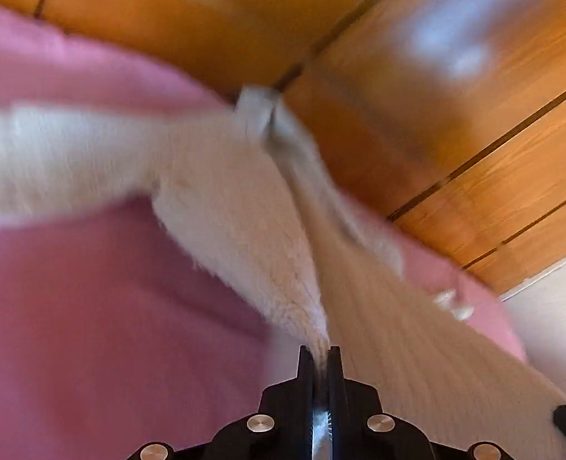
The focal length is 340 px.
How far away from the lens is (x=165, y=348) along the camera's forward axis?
0.726 feet

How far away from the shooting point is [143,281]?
0.241 meters

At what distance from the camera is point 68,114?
256 mm

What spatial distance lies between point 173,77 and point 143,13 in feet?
0.357

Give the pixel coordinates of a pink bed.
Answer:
(16, 347)

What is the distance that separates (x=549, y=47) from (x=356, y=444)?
0.662m

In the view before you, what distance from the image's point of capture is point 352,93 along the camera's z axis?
498 mm

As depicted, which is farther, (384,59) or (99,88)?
(384,59)

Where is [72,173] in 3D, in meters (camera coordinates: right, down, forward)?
(-0.171, -0.050, 0.236)

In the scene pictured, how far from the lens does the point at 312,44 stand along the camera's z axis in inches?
17.07

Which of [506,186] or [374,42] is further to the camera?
[506,186]

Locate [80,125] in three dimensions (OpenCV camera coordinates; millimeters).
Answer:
(-182, -98, 257)

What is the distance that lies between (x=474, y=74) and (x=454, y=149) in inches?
6.54

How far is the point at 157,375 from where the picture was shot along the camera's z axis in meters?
0.205

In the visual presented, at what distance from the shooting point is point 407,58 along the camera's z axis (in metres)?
0.450

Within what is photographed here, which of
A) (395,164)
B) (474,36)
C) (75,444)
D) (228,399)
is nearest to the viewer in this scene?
(75,444)

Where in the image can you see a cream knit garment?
(232, 214)

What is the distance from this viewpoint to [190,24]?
0.389 m

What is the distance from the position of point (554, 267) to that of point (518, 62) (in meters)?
0.922
